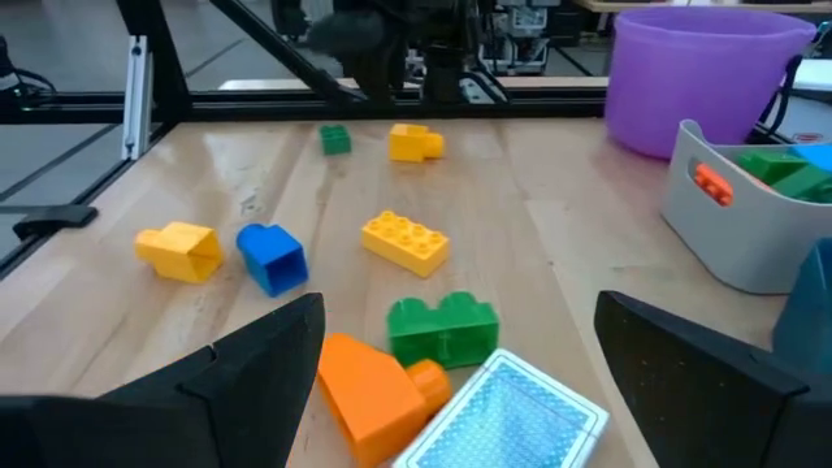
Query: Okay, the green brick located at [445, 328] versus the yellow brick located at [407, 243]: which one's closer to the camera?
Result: the green brick
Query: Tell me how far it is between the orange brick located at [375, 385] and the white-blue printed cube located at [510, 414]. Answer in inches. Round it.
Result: roughly 3 in
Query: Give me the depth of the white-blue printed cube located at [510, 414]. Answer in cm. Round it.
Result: roughly 21 cm
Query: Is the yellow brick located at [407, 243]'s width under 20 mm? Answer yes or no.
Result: no
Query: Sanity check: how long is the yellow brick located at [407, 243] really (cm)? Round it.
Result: roughly 7 cm
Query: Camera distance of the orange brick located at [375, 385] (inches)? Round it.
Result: roughly 8 in
